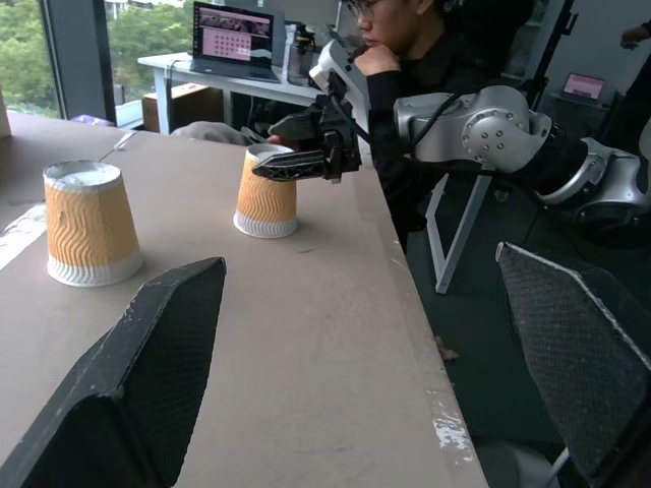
Operator: For this image, determine the depth of the point at (163, 280). A rough figure will do. Reply in plain English.
Robot: About 8 cm.
Operator: Say the depth of the point at (298, 327). A rough figure will do. Reply in plain English.
Robot: Close to 32 cm.
Operator: Length of the straight line joining the point at (77, 248) and the point at (298, 327)? A rough figure will do. Reply in plain English.
Robot: Somewhere around 19 cm.
Operator: From the camera's viewpoint, is the point at (77, 248) closer in than the point at (198, 24)?
Robot: Yes.
Operator: Between the point at (123, 148) and the point at (174, 426), which is nearer the lens? Reply in plain English.
Robot: The point at (174, 426) is nearer.
